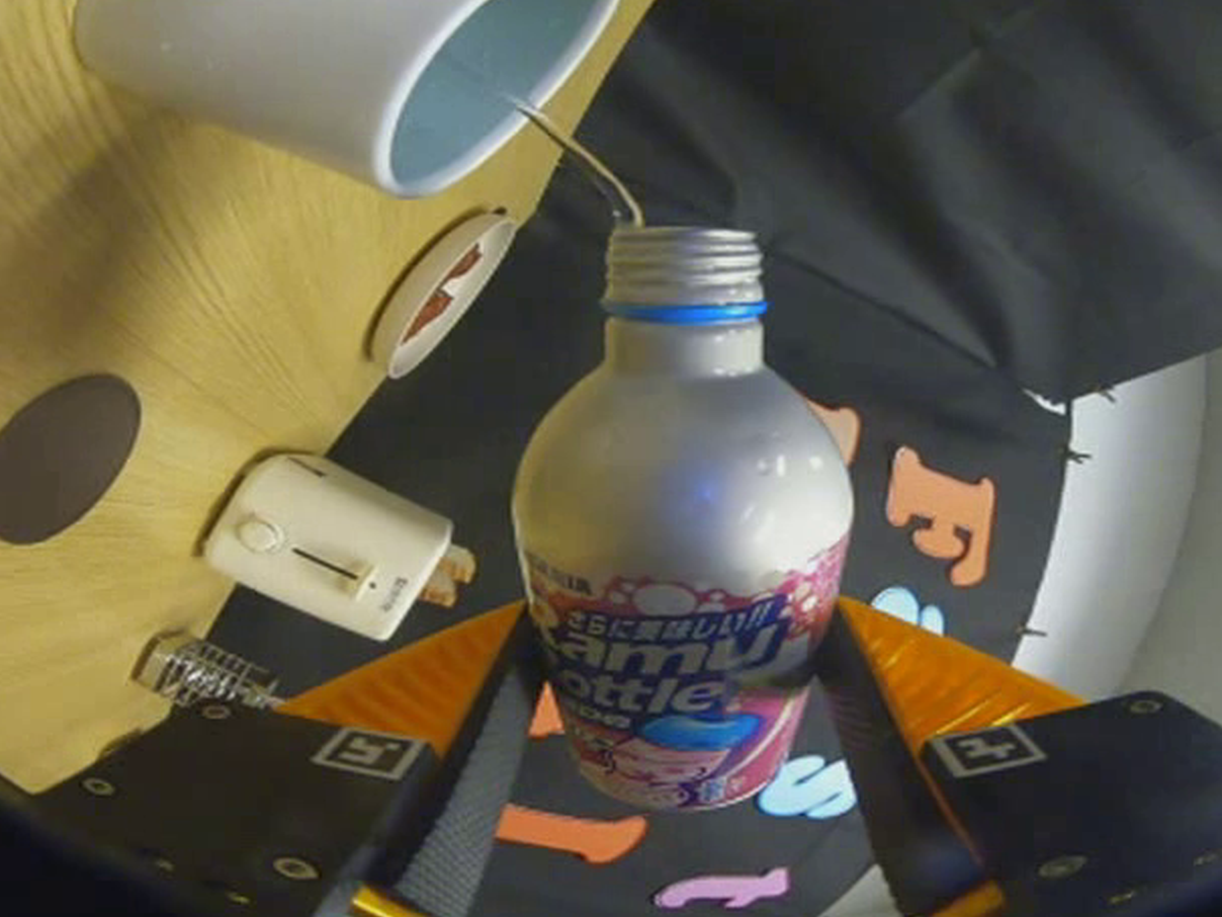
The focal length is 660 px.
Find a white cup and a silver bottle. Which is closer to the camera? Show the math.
White cup: pixel (326, 9), depth: about 7.6 cm
Silver bottle: pixel (686, 484), depth: about 9.9 cm
Comparison: 7.6 < 9.9
Closer: white cup
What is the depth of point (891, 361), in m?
0.95
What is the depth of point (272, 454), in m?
0.43
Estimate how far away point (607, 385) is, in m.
0.11
